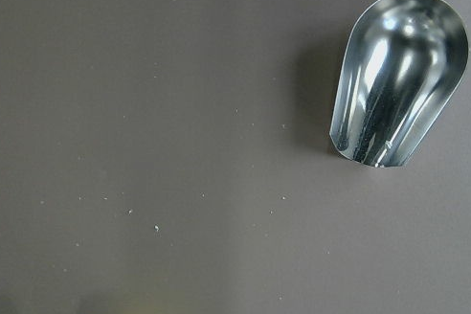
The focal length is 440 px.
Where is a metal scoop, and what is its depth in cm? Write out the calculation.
Location: (408, 46)
Edges: (362, 15), (466, 39)
Size in pixels = sqrt((466 - 362)**2 + (39 - 15)**2) = 107 px
Physical size ~ 8.4 cm
Distance = focal length * physical size / size in pixels = 440 * 8.4 / 107 = 34.5 cm
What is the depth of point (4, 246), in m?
0.383
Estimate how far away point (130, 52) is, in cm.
39.1
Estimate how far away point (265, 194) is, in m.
0.388
